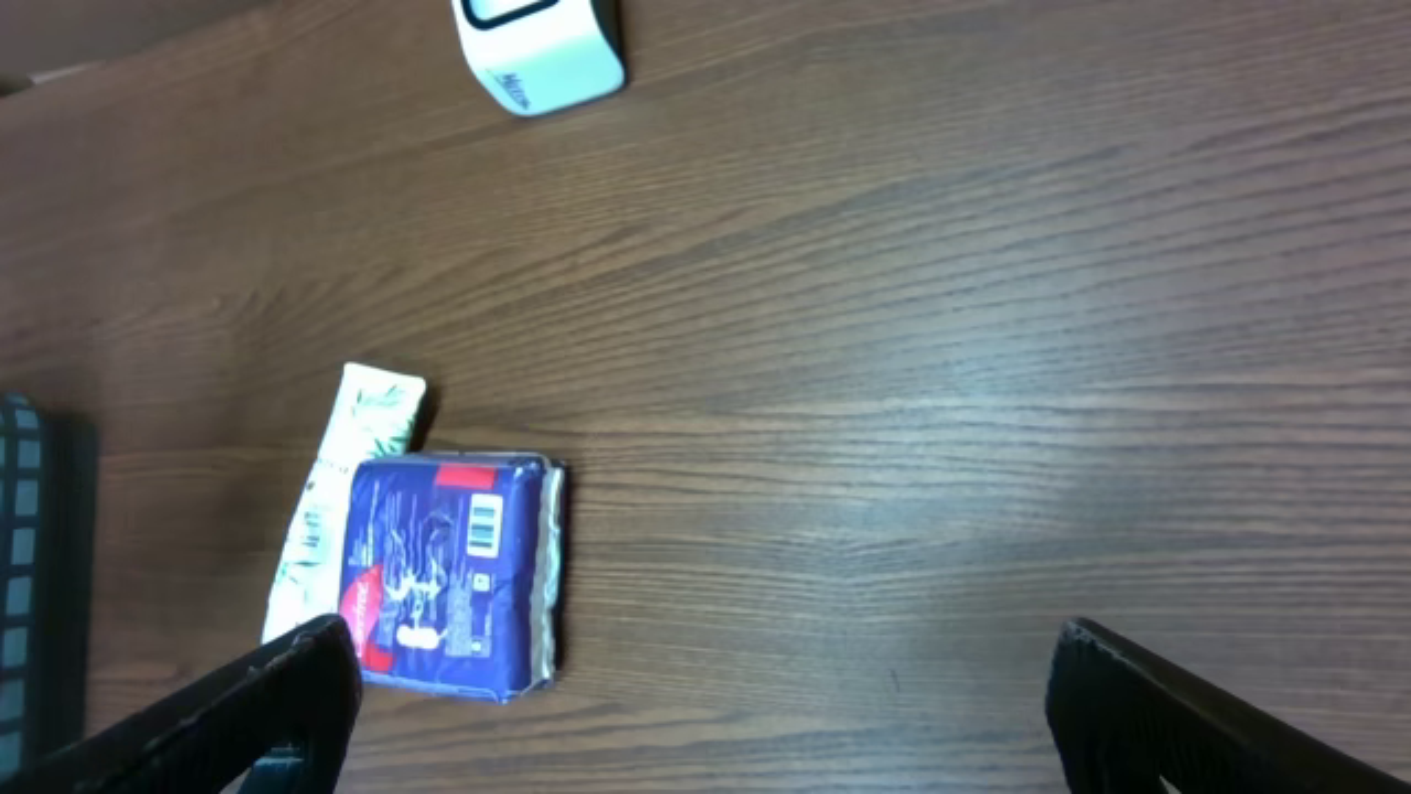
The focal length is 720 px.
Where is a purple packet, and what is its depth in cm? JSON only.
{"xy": [453, 561], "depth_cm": 39.7}
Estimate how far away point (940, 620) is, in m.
0.36
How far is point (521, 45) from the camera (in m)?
0.43
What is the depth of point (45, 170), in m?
0.69
